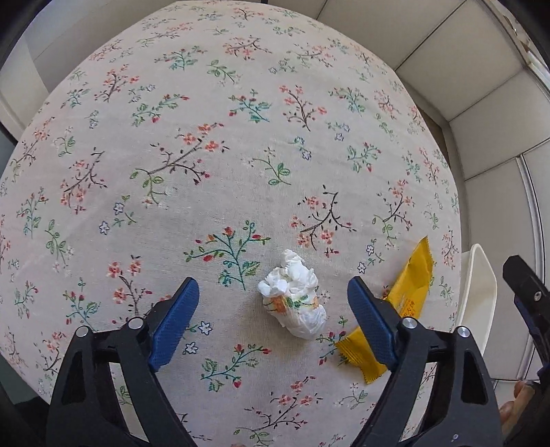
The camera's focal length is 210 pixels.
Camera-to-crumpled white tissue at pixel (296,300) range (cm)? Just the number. 11.7
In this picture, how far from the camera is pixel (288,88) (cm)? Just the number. 18.6
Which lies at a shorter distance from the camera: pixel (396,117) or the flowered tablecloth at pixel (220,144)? flowered tablecloth at pixel (220,144)
